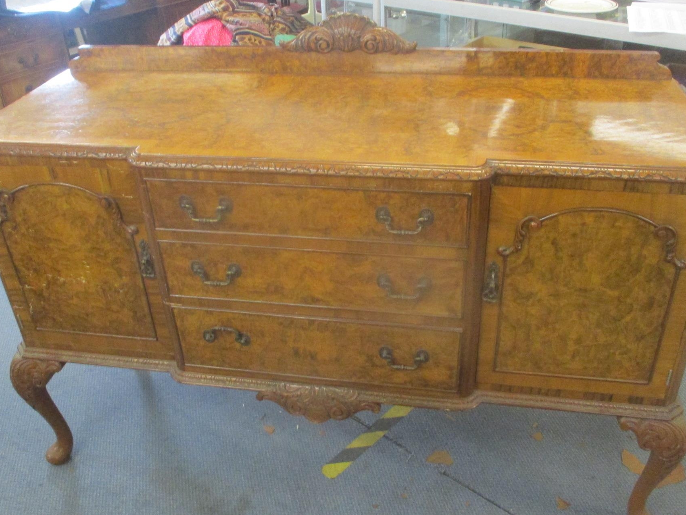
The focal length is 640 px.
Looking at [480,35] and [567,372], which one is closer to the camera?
[567,372]

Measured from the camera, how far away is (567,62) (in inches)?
57.6

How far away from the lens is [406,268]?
4.13 ft

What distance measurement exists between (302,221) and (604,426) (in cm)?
118

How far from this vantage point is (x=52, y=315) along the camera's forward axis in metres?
1.51

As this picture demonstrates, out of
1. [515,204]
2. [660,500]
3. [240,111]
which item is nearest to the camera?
[515,204]

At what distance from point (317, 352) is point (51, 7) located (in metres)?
2.60

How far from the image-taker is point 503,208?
3.80 ft

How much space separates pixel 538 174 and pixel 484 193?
0.32 ft

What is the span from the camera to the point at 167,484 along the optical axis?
1.74m

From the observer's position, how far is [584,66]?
1.46 m

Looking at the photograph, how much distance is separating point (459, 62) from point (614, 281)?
642 millimetres

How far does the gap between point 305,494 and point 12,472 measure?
820mm

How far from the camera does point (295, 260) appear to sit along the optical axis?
130cm

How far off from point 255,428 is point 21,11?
7.80 ft

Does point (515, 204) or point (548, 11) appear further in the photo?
point (548, 11)

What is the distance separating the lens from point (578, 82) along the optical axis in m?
1.44

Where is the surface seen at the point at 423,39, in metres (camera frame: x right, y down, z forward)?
(0.28, -0.76, 2.22)

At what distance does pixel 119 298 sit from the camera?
1.45 metres

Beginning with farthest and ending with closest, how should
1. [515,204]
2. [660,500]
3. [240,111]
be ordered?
1. [660,500]
2. [240,111]
3. [515,204]

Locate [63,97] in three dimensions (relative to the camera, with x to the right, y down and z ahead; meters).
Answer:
(-0.65, -0.38, 1.51)

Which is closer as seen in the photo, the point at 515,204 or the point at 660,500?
the point at 515,204

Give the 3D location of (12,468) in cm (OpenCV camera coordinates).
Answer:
(-92, 59, 179)
